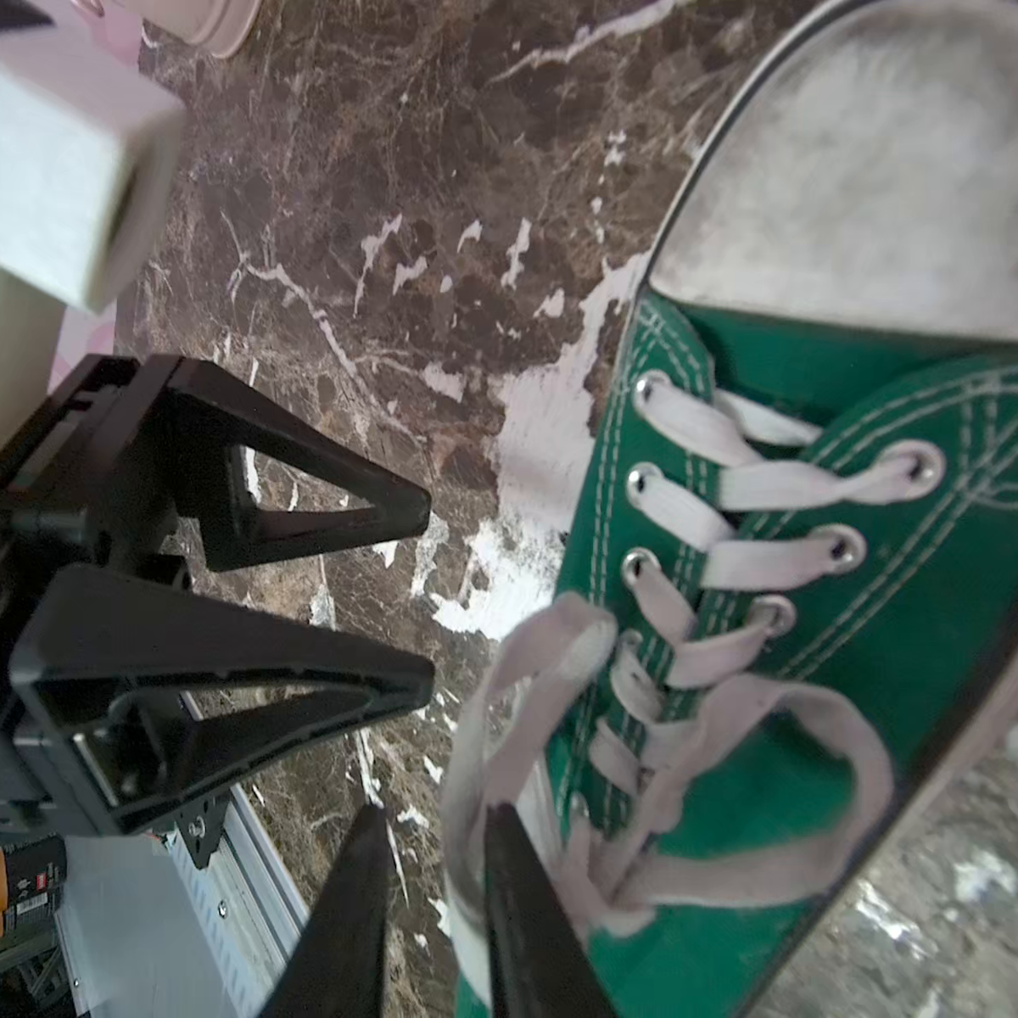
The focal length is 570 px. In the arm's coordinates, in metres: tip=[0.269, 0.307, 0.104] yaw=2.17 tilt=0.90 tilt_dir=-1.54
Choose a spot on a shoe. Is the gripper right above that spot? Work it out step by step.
Shoe: at (914, 351)
Going straight down, the gripper lands at: (546, 769)
Error right in the image ≈ 0.055 m
Error up in the image ≈ 0.075 m
Image right, in the arm's axes = (cos(yaw), sin(yaw)) = (cos(2.17), sin(2.17)) = (-0.564, 0.826)
Image up, in the arm's axes = (-sin(yaw), cos(yaw)) = (-0.826, -0.564)
Move = error right × image right + error up × image up = 0.055 × (-0.564, 0.826) + 0.075 × (-0.826, -0.564) = (-0.093, 0.003) m
Target = tip + move = (0.269, 0.307) + (-0.093, 0.003) = (0.176, 0.310) m
Distance to move = √((-0.093)² + 0.003²) = 0.093 m
Lined up (within 0.02 m)? 0.093 ≥ 0.02, so no
